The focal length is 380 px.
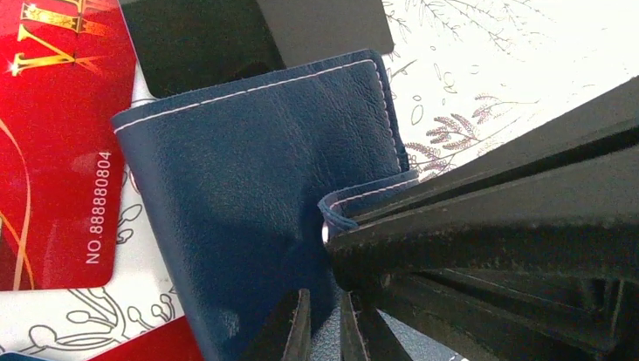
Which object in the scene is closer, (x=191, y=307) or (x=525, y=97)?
(x=191, y=307)

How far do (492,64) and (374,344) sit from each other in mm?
142

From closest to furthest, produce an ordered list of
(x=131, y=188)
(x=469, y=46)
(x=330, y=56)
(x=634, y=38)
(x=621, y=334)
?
(x=621, y=334) < (x=131, y=188) < (x=330, y=56) < (x=469, y=46) < (x=634, y=38)

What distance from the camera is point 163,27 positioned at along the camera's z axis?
3.87 inches

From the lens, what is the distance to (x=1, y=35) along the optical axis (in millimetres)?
82

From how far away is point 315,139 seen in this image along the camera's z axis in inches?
4.16

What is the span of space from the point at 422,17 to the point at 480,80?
0.125 ft

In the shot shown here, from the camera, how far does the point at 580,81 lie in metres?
0.197

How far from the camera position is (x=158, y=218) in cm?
9.1

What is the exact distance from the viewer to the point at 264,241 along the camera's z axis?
0.098 metres

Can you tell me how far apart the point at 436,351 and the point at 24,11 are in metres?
0.151

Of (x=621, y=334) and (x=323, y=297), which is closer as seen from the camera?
(x=621, y=334)

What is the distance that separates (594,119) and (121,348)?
0.382 ft

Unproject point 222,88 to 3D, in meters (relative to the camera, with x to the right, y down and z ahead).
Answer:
(-0.025, -0.023, 0.095)

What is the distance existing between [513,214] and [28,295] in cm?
10.1

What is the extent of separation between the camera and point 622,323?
6.7cm

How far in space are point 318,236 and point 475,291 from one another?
0.042 metres

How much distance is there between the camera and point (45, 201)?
0.085 metres

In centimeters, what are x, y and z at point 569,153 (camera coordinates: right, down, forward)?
(4.8, -0.5, 7.1)

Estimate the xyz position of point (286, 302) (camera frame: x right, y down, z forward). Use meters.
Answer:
(-0.007, 0.027, 0.083)

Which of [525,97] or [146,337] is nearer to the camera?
[146,337]

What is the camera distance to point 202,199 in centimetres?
9.3

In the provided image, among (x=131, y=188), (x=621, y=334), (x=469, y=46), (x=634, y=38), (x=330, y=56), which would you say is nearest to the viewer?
(x=621, y=334)
